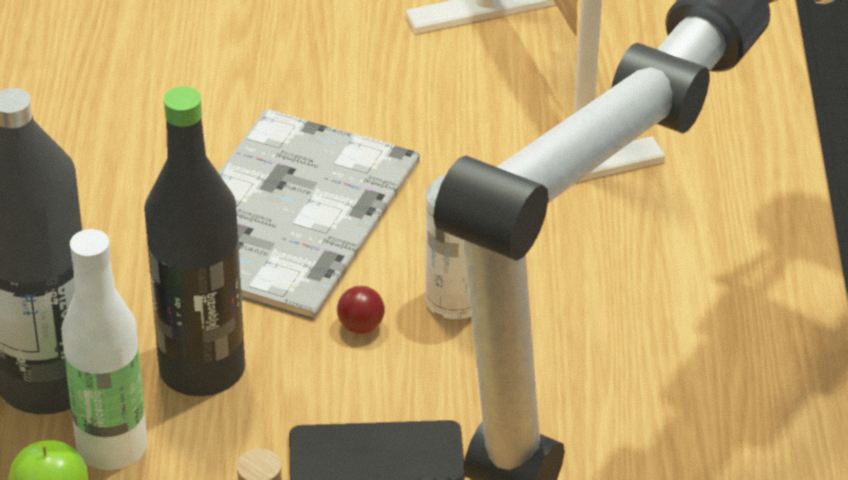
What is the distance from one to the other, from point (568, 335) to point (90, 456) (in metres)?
0.44

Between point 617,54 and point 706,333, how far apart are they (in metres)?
0.40

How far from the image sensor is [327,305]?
2.29 metres

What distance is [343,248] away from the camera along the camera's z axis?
91.54 inches

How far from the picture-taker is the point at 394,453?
214.2 cm

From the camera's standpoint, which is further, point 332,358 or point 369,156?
point 369,156

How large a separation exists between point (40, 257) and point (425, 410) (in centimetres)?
36.1

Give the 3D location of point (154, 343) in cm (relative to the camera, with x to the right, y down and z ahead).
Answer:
(-23.7, 9.1, 224.8)

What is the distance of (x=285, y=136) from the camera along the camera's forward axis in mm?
2441

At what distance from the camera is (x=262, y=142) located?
2.43m

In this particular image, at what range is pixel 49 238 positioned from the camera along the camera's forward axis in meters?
2.06

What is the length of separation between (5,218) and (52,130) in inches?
17.27

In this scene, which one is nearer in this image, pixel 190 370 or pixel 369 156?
pixel 190 370

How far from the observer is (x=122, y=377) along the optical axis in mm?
2072

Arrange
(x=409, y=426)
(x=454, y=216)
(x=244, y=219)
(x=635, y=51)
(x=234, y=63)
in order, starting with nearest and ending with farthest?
1. (x=454, y=216)
2. (x=635, y=51)
3. (x=409, y=426)
4. (x=244, y=219)
5. (x=234, y=63)

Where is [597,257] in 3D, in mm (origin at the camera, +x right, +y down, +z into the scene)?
(159, 16, 2334)

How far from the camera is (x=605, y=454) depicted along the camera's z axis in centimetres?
215.4

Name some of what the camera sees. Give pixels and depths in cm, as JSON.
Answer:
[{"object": "bottle", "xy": [102, 361], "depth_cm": 205.1}, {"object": "ball", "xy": [360, 309], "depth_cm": 222.9}]
